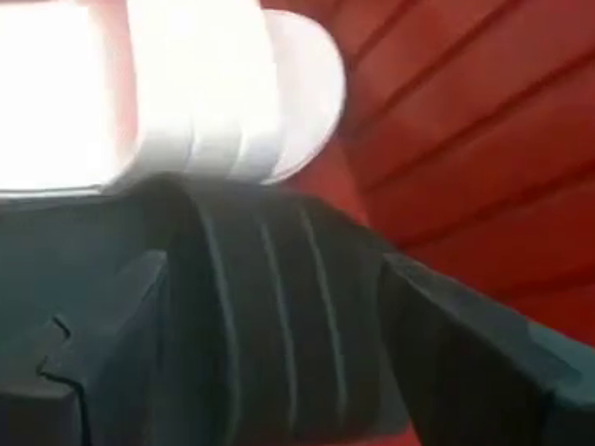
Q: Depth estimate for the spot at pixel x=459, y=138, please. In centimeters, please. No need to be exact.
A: 25 cm
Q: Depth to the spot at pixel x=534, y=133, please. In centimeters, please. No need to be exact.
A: 22 cm
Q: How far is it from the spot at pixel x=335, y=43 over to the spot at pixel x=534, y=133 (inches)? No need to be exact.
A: 5 in
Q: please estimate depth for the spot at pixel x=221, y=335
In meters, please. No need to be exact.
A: 0.18 m
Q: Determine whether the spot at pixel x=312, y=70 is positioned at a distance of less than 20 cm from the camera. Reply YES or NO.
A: NO
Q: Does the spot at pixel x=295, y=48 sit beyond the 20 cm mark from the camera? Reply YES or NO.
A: YES
